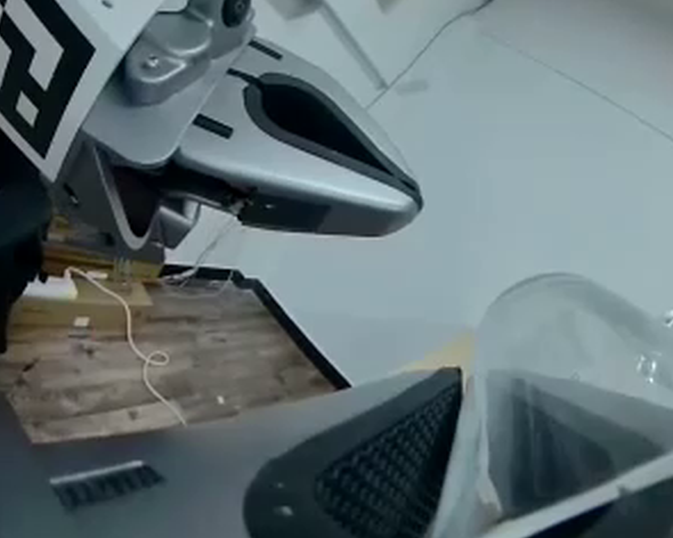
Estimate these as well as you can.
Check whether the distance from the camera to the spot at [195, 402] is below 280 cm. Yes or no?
yes
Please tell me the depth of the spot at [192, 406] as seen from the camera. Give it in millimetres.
approximately 1341 mm
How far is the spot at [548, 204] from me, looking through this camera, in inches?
approximately 55 in
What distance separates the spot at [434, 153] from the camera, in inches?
approximately 68 in
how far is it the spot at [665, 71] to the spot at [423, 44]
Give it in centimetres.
approximately 139 cm
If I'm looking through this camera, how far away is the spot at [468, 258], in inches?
approximately 63 in
